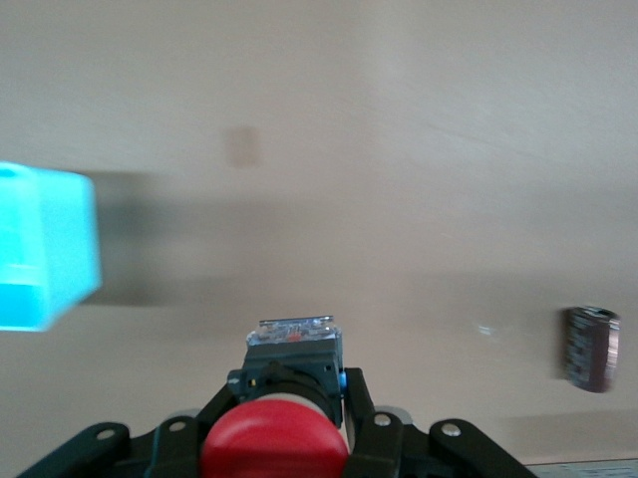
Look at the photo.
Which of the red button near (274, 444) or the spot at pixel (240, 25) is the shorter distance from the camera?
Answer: the red button near (274, 444)
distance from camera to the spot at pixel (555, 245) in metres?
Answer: ~0.303m
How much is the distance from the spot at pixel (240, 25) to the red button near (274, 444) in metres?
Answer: ~0.281m
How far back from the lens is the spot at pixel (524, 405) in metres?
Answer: ~0.330m
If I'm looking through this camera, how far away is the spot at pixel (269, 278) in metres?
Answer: ~0.313m
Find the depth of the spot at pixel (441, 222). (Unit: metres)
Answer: ~0.302m
